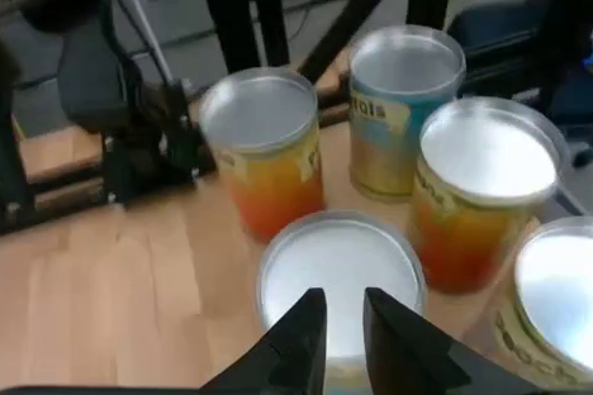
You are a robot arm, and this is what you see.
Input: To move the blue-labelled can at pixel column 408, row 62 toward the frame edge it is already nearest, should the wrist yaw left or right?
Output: left
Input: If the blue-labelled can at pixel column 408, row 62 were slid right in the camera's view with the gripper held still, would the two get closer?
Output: no
